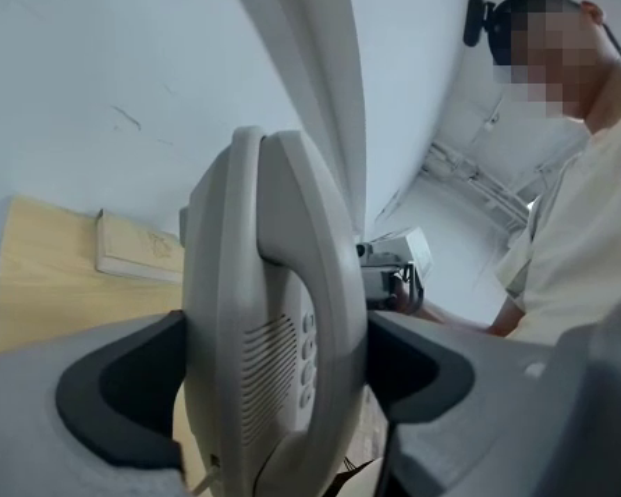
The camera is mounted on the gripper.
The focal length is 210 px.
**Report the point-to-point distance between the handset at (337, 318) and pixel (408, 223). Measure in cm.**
Approx. 353.1 cm.

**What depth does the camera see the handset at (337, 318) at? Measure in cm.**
Approx. 6.6 cm.

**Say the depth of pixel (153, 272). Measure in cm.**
Approx. 37.8 cm.

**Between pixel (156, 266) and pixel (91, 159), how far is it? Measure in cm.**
Approx. 26.5 cm.

